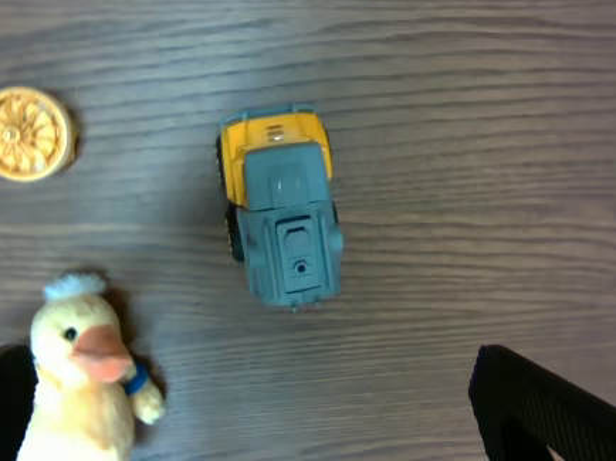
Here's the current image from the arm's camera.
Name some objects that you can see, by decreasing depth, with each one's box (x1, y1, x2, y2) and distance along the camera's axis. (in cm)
- yellow duck plush toy: [17, 274, 165, 461], 25.1 cm
- toy truck: [217, 105, 343, 309], 22.0 cm

